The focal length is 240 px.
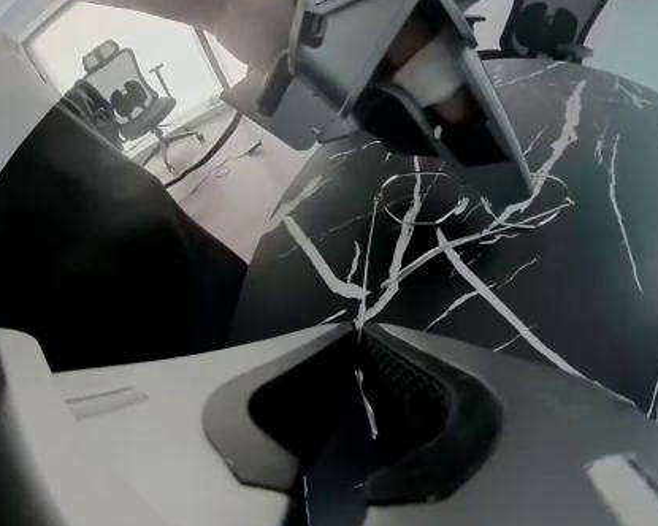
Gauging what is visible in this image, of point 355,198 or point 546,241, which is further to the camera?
point 355,198

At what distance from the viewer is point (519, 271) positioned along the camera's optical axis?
131mm

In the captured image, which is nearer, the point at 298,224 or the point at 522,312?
the point at 522,312

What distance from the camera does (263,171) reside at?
1.445 metres

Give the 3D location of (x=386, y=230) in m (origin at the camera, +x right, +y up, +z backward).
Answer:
(0.044, 0.024, -0.178)

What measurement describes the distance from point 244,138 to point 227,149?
6.61 inches

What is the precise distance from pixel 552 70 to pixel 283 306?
0.523m

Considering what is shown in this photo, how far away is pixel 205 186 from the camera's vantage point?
157.1cm

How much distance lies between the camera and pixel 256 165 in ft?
4.935

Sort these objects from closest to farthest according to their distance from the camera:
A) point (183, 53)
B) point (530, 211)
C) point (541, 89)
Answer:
point (530, 211) < point (541, 89) < point (183, 53)

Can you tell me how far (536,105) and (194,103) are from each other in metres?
3.143

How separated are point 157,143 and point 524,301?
8.974ft

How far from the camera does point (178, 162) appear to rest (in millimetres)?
1849

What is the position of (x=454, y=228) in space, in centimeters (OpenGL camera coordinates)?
(9.3, 2.3, -16.1)

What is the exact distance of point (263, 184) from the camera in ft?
4.532

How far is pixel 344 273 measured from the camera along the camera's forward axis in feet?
0.567

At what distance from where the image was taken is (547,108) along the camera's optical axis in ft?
0.579
